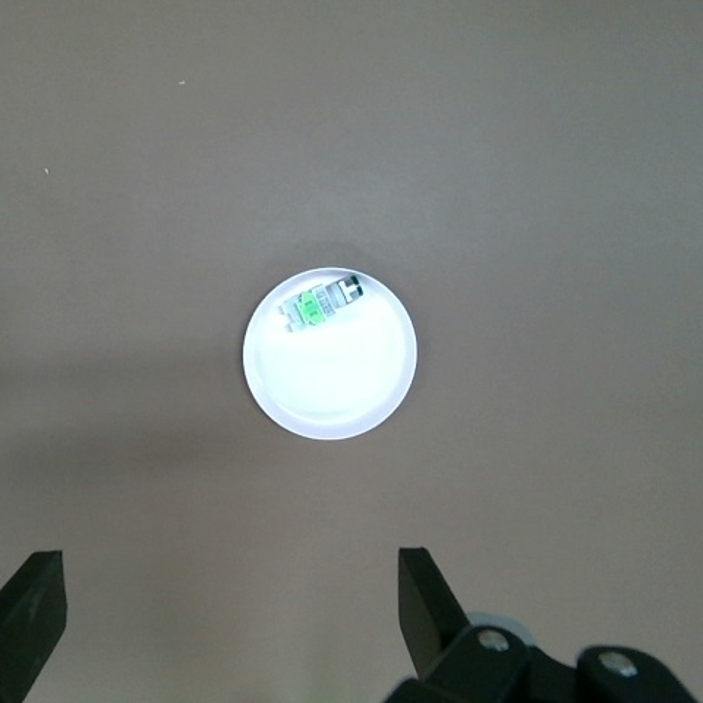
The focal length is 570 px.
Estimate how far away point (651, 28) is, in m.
0.576
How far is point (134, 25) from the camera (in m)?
0.569
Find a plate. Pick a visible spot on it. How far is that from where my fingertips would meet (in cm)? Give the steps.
Where the fingertips would meet: pixel (230, 560), depth: about 16.4 cm
Plate: pixel (328, 380), depth: about 61.8 cm
Ahead = object depth - fingertip depth = 61.8 - 16.4 = 45.4 cm
Right of the fingertips: about 7.7 cm
Down from the fingertips: about -3.1 cm
Distance = sqrt(ahead^2 + right^2 + down^2) = sqrt(45.4^2 + 7.7^2 + (-3.1)^2) = 46.2 cm
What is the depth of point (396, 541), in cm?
64.7
